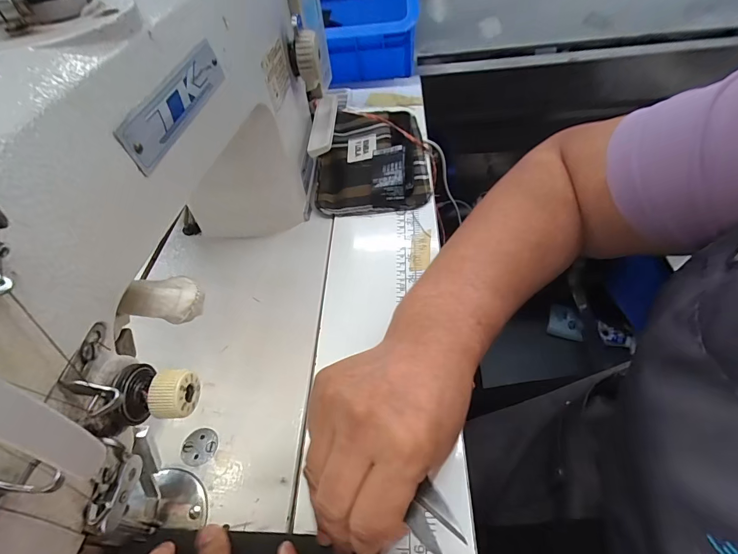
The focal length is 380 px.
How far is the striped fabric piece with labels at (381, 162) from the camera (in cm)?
44.6
